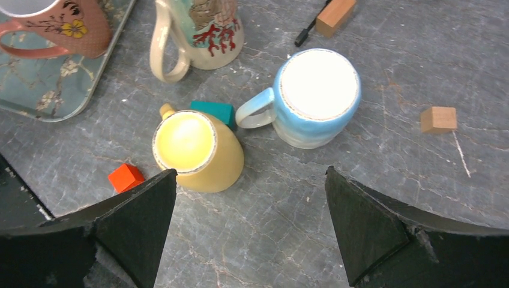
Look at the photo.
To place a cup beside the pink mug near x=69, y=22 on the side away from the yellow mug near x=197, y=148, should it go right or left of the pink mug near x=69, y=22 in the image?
left
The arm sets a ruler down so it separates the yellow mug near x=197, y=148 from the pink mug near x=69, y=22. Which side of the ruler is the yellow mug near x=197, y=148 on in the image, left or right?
right
